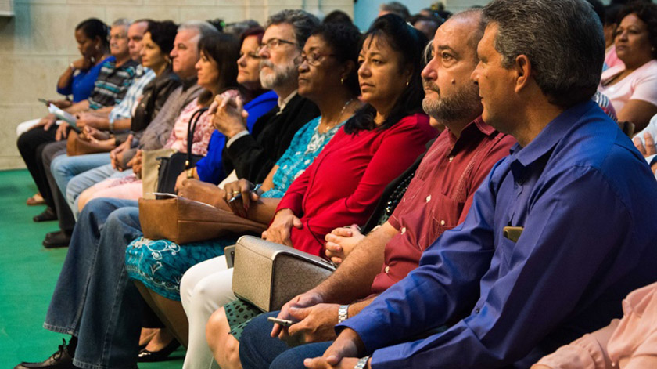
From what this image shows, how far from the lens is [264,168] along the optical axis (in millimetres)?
4027

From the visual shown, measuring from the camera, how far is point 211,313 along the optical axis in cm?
305

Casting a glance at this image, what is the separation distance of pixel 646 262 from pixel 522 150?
0.34 metres

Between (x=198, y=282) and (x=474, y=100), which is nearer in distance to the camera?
(x=474, y=100)

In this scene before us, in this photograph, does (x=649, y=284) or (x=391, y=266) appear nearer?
(x=649, y=284)

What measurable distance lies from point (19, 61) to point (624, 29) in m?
8.08

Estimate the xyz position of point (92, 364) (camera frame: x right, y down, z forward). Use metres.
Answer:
(-0.96, 0.73, 3.50)

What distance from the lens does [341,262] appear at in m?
2.66

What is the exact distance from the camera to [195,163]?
14.9ft

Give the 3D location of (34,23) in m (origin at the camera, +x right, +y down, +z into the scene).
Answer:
(-3.60, -1.98, 10.51)

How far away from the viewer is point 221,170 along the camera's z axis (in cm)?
443

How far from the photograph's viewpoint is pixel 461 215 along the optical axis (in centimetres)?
225

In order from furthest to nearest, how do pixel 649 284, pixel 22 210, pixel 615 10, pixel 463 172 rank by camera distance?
1. pixel 22 210
2. pixel 615 10
3. pixel 463 172
4. pixel 649 284

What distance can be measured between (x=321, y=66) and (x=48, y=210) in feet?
14.4

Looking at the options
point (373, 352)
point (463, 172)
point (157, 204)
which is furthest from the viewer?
point (157, 204)

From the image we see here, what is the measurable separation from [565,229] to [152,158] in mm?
3374

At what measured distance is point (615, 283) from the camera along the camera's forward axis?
166cm

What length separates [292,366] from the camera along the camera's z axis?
6.71ft

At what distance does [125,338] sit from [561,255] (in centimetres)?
238

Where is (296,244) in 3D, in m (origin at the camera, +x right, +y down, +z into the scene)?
(-0.12, 0.22, 3.22)

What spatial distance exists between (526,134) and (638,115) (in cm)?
255

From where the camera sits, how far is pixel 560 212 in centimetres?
163

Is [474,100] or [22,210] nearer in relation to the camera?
[474,100]
